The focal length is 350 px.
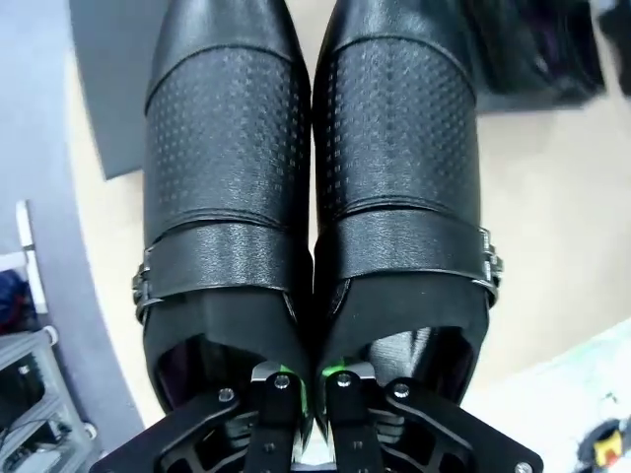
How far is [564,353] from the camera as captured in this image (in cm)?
47.1

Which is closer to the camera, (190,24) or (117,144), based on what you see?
(190,24)

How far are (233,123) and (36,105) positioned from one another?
66.29 inches

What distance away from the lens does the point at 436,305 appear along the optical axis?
4.50 inches

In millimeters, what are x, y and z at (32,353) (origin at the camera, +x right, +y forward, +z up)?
(-1175, 1058, -399)

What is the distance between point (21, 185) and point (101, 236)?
1.310 meters

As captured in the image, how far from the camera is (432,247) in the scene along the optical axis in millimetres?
117

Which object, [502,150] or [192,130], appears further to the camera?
[502,150]

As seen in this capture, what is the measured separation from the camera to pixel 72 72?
0.359 metres

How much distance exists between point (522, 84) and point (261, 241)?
332mm

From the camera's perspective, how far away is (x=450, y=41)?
0.129 metres

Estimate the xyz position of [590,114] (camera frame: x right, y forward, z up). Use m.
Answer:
(0.434, 0.429, 0.227)

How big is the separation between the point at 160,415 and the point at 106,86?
1.396 feet

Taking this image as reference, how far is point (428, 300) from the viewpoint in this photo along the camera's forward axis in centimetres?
11.4

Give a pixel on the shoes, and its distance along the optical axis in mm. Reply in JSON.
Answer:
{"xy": [394, 148], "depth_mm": 125}

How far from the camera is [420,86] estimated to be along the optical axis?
0.125 meters

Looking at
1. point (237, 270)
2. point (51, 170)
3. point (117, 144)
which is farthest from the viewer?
point (51, 170)

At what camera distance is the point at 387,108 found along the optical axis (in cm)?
12.6
